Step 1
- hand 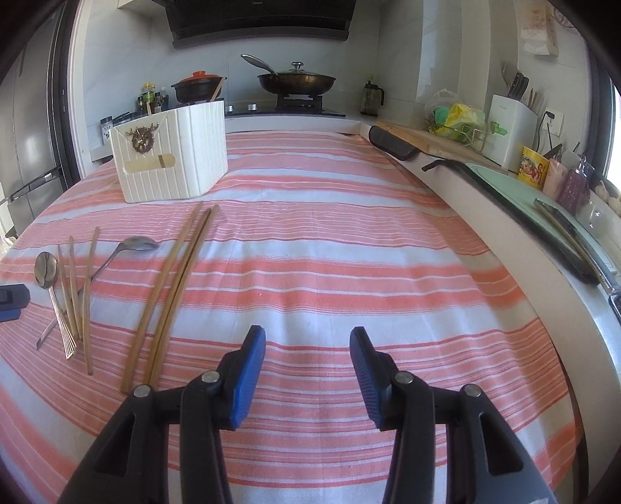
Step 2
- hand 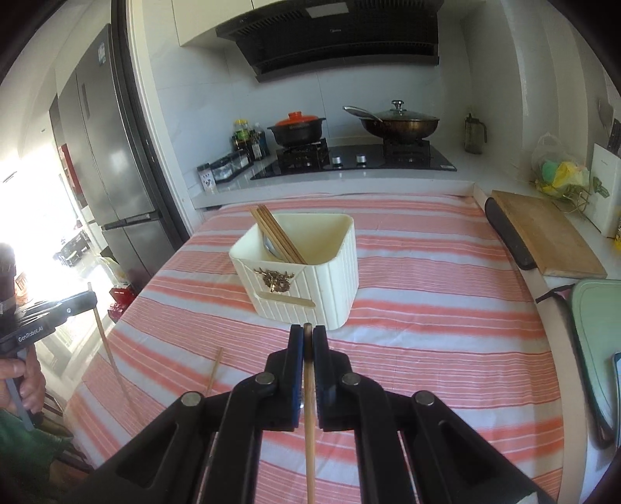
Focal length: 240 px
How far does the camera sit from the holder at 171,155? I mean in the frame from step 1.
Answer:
243 mm
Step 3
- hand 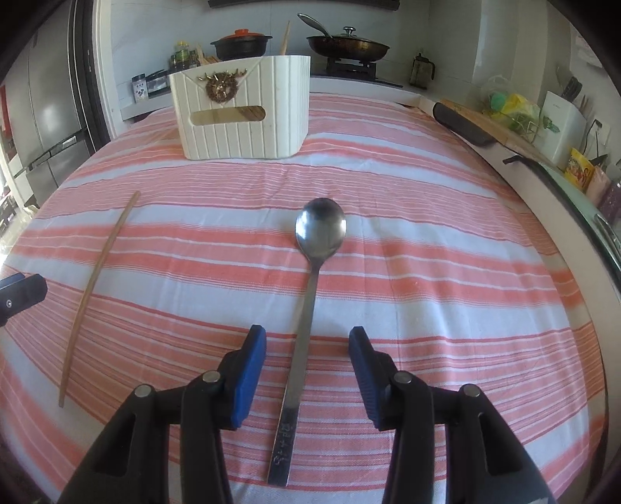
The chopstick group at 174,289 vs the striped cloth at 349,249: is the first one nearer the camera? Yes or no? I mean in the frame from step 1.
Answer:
yes
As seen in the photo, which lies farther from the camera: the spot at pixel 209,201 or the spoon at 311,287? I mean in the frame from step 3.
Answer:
the spot at pixel 209,201
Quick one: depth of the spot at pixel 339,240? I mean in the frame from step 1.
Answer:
223 mm
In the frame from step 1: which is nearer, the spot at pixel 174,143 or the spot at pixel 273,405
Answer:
the spot at pixel 273,405
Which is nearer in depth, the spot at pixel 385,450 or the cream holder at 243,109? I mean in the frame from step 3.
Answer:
the spot at pixel 385,450
